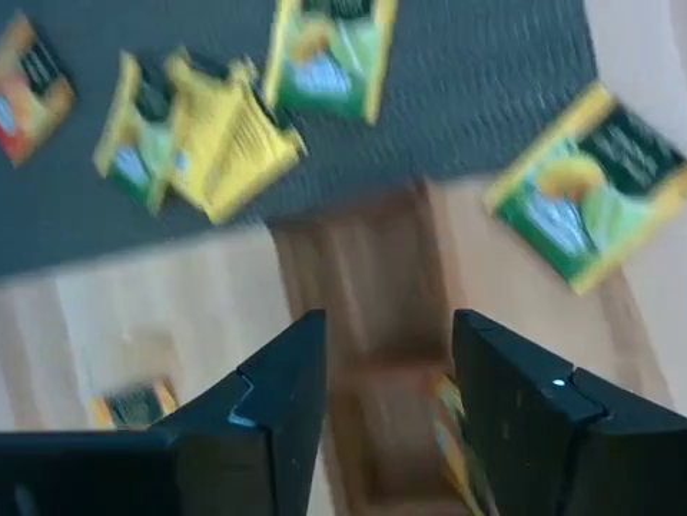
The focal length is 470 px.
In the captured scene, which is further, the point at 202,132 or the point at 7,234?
the point at 7,234

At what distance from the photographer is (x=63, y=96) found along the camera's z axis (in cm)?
31.5

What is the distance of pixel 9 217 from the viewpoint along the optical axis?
1.128ft

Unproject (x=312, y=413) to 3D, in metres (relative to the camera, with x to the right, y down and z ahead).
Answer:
(-0.006, 0.028, 0.085)

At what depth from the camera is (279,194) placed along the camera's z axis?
0.275 metres

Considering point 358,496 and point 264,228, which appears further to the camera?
point 264,228

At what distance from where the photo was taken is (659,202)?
0.699ft

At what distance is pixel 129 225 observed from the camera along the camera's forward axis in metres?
0.310

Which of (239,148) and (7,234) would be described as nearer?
(239,148)

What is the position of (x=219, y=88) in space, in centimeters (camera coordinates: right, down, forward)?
(-7.1, -9.8, 27.0)

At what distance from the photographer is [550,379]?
7.1 cm

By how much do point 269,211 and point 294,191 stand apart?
0.76 inches

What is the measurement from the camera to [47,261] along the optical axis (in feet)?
1.100

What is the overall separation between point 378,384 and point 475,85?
168 millimetres

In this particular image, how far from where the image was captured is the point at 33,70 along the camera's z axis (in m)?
0.321

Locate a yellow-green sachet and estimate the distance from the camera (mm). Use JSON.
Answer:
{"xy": [598, 187], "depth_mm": 218}

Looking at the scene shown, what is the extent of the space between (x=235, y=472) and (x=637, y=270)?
0.233 m

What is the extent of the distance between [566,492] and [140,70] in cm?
32.0
